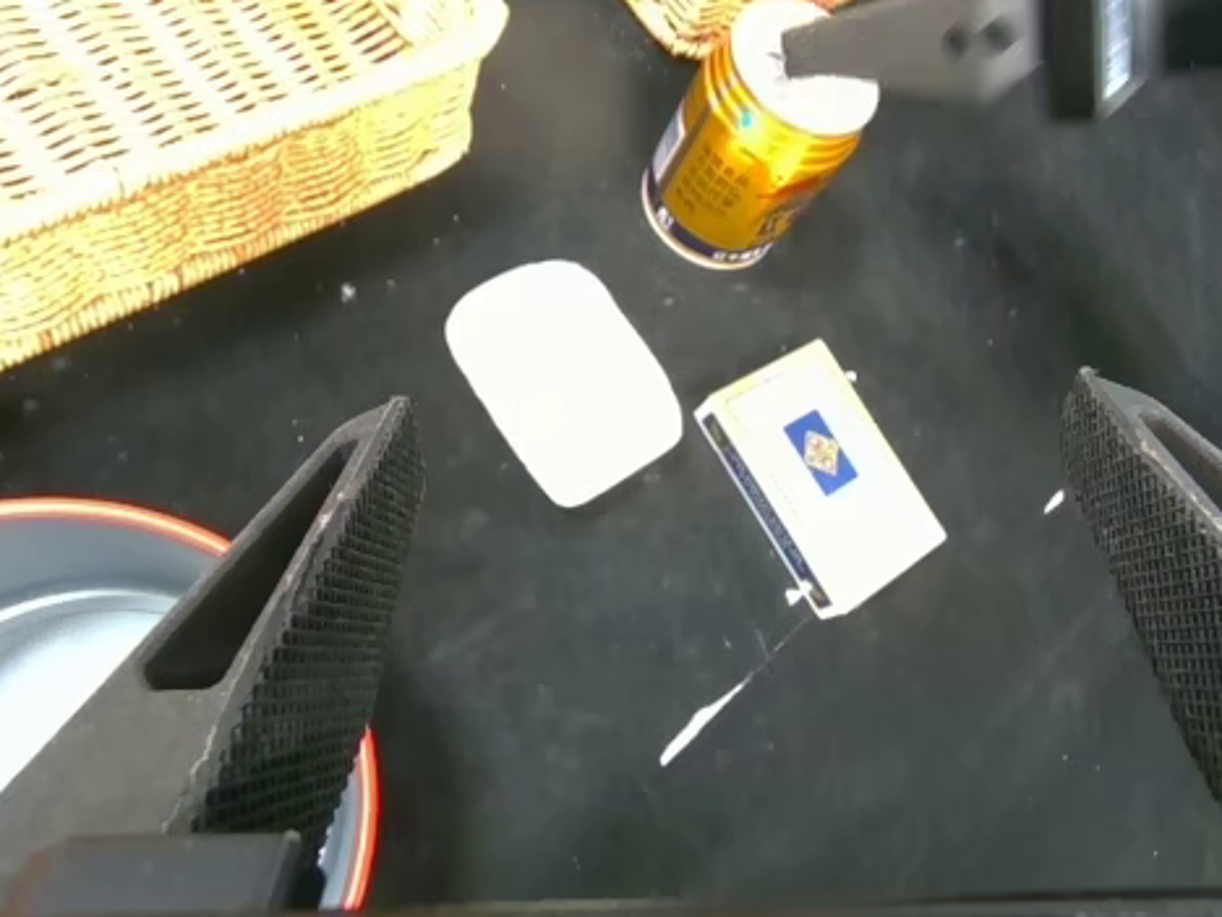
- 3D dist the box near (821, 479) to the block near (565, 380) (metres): 0.105
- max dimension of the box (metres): 0.094
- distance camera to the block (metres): 0.301
